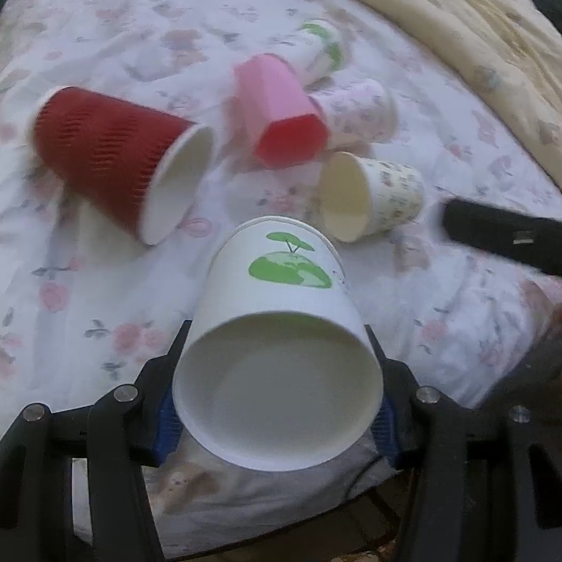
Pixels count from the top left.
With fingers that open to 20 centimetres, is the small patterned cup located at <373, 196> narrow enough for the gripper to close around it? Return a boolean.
true
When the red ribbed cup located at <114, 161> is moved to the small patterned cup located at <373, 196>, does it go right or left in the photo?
right
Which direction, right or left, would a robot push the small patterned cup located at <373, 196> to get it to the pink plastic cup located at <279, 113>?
left
